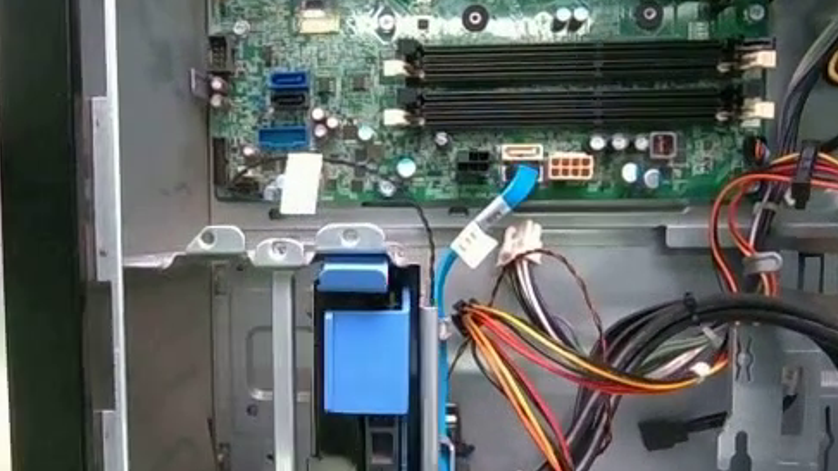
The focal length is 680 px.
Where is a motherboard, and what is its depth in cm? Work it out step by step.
Position in the image: (437, 19)
Opposite edges: (209, 24), (769, 24)
Apparent size = 769 − 209 = 560 px
True size ≈ 24.5 cm
Distance from the camera = focal length × true size / apparent size = 680 × 24.5 / 560 = 29.8 cm
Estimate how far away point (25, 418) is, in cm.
16.4
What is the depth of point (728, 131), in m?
0.294
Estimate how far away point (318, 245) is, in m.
0.170
